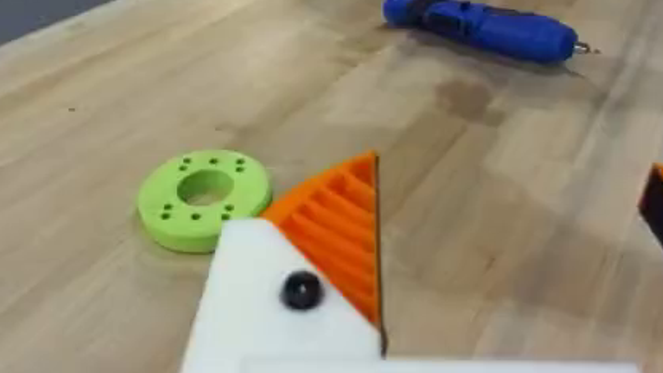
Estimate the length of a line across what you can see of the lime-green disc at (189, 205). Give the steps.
Physical size ≈ 8.8 cm
Edges: (152, 235), (249, 158)
Apparent size = √((249 - 152)² + (235 - 158)²) = 124 px
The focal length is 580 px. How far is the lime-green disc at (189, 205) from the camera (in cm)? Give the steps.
Distance from the camera = focal length · physical size / apparent size = 580 · 8.8 / 124 = 41.2 cm
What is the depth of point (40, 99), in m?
0.514
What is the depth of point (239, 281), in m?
0.153
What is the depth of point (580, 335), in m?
0.339
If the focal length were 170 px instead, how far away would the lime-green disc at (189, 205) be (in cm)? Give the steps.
Distance from the camera = focal length · physical size / apparent size = 170 · 8.8 / 124 = 12.1 cm
